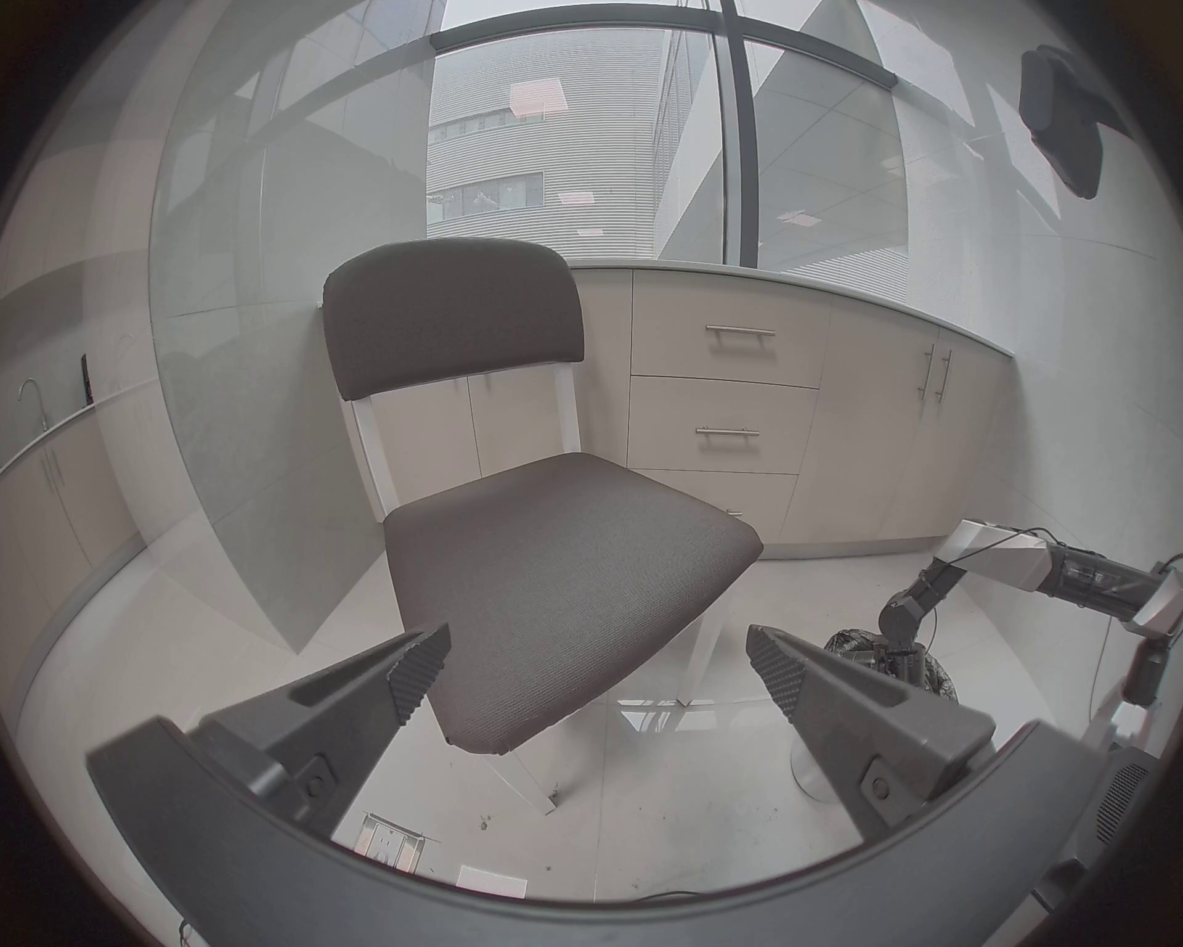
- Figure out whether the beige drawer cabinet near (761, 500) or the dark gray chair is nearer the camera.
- The dark gray chair.
